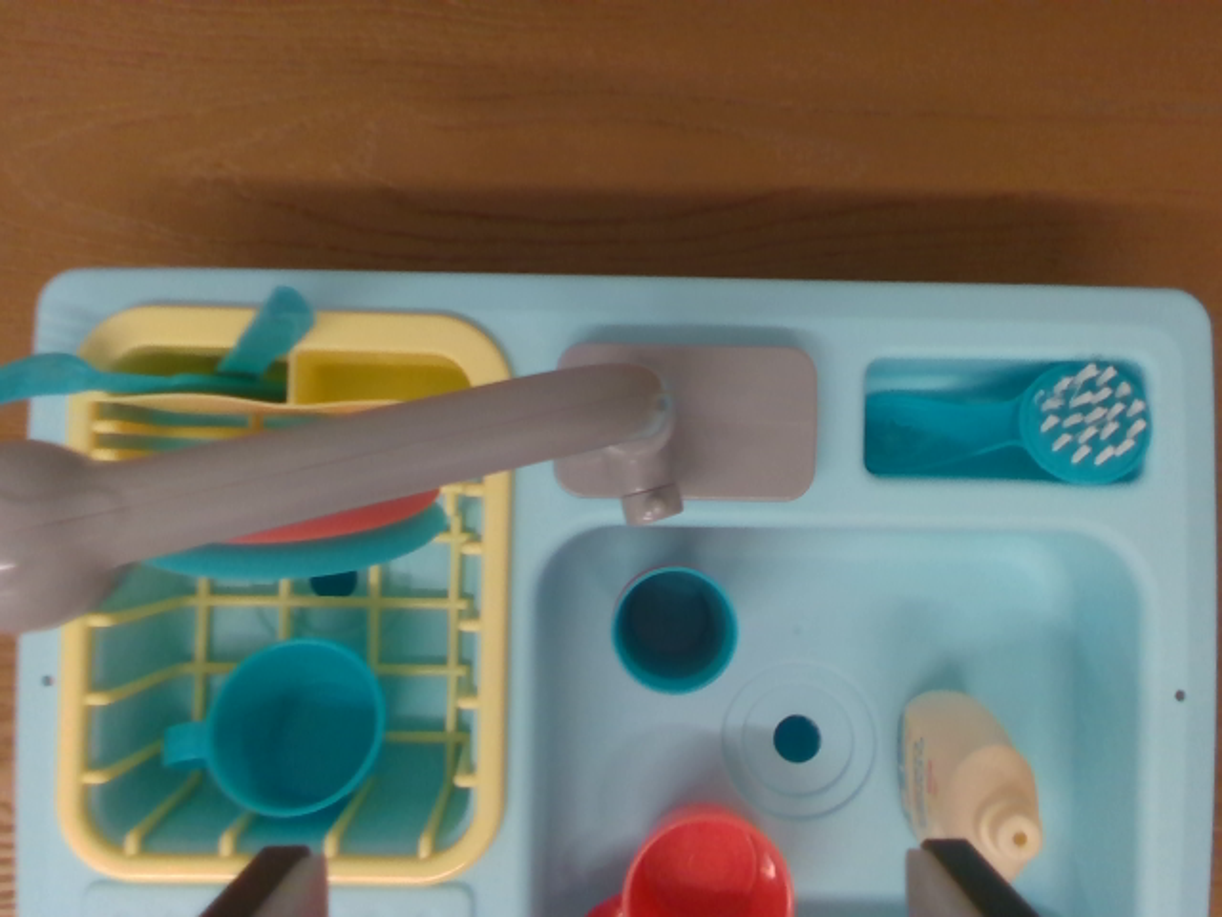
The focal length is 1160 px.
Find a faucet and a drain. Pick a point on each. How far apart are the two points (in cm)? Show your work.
Faucet: pixel (344, 470), depth ≈ 21.4 cm
Drain: pixel (795, 736), depth ≈ 44.6 cm
Offset across the image ≈ 15.5 cm
Depth offset = 44.6 - 21.4 = 23.2 cm
Straight-line distance = sqrt(offset across the image^2 + depth offset^2) = sqrt(15.5^2 + 23.2^2) = 27.9 cm
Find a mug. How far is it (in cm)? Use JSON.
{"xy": [285, 730], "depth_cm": 43.5}
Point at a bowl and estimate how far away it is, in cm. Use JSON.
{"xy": [707, 870], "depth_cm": 44.1}
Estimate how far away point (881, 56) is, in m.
0.488
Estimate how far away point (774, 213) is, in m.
0.488
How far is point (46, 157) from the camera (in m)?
0.488
